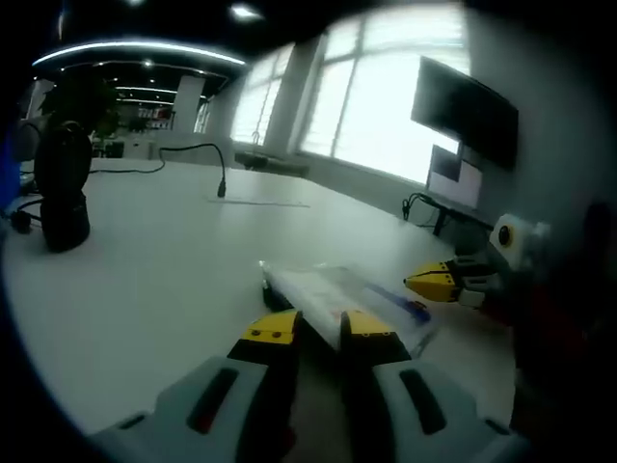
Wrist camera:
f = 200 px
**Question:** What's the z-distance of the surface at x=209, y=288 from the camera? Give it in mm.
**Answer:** I'd estimate 177 mm.

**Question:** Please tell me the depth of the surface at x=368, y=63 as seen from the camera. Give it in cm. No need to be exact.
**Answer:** It's roughly 146 cm from the lens.

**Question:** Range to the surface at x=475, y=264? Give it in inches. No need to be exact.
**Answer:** Maybe 8 in.

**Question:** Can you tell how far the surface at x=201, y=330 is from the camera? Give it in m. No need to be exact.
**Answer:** 0.13 m.

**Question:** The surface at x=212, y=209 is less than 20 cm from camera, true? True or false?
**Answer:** False.

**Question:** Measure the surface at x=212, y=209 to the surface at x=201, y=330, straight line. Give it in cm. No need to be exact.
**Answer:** 30 cm

